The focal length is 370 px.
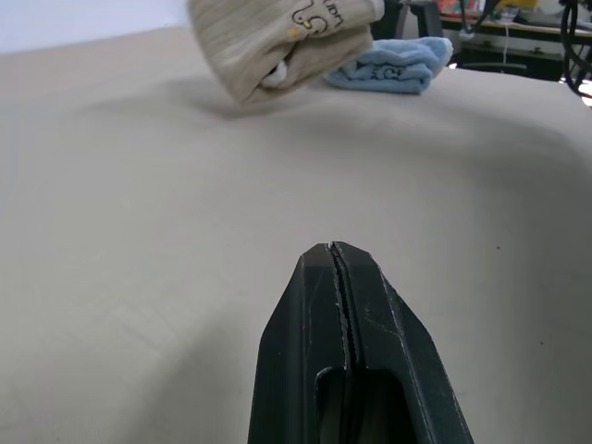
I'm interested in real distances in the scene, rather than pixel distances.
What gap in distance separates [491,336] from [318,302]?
12.2 centimetres

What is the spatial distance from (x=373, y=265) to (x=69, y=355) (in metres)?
0.122

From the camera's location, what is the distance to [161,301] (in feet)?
0.518

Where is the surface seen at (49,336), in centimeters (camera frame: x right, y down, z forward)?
(-9.7, 4.3, 14.1)

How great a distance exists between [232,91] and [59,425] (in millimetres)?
273

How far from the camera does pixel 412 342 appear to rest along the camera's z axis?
64mm

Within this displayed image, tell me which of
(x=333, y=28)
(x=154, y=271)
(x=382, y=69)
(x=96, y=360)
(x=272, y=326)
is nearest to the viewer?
(x=272, y=326)

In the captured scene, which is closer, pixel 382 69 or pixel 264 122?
pixel 264 122

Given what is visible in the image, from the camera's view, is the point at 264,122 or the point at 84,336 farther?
the point at 264,122

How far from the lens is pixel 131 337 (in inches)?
5.59

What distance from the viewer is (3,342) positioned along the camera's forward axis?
0.137 metres

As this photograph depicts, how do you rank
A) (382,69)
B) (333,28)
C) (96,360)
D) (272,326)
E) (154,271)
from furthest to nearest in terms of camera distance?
(382,69)
(333,28)
(154,271)
(96,360)
(272,326)

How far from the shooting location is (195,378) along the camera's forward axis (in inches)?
5.01

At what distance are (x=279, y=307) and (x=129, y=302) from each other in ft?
0.363

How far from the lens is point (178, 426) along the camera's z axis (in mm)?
113

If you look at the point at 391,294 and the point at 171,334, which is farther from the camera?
the point at 171,334

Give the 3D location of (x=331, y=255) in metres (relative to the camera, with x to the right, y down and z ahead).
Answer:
(0.008, 0.007, 0.084)

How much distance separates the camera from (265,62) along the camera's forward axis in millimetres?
310

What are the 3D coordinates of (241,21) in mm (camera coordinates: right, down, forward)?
(-47, -173, 305)

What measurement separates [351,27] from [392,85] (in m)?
0.176

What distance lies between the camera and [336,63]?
0.337 metres

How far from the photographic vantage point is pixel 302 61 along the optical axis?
1.066ft
